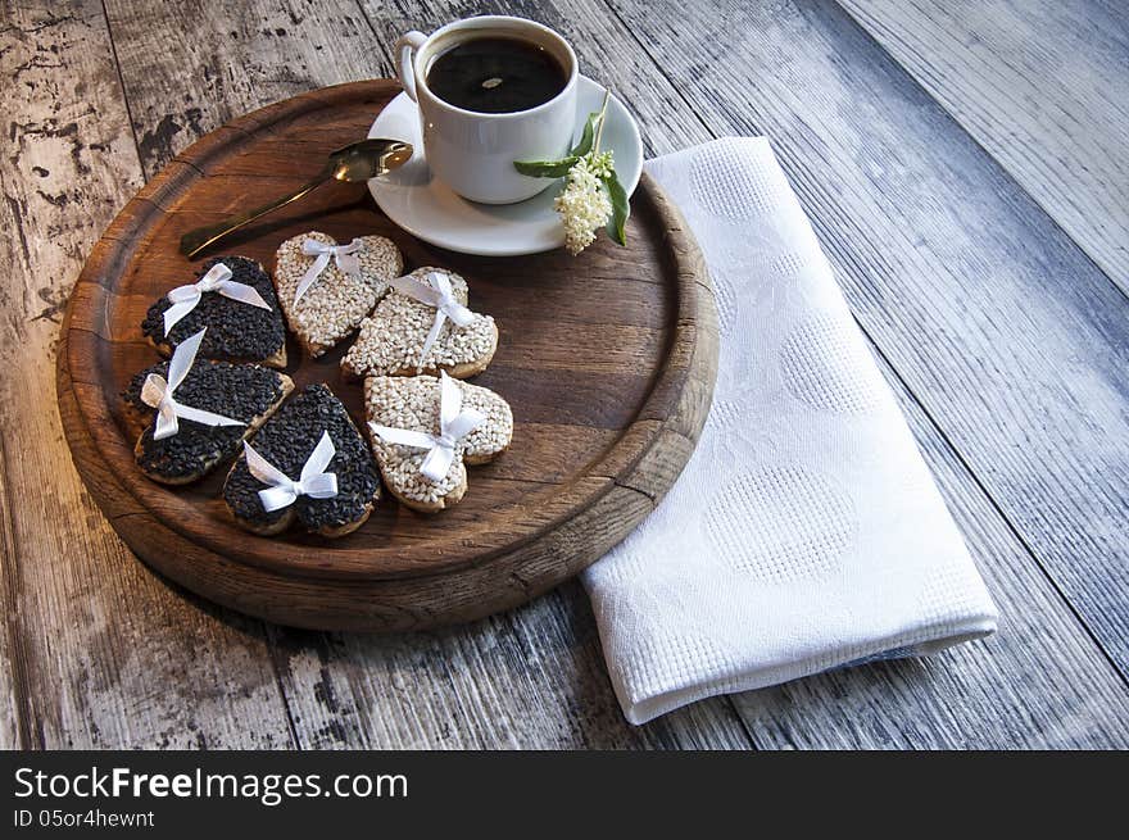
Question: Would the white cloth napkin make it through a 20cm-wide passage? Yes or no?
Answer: yes

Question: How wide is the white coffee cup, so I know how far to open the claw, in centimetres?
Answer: About 9cm.

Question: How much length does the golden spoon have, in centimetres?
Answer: I make the golden spoon about 12cm.

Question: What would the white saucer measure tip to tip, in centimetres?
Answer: It comes to about 13cm.

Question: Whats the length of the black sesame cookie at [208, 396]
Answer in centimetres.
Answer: 8cm or so.

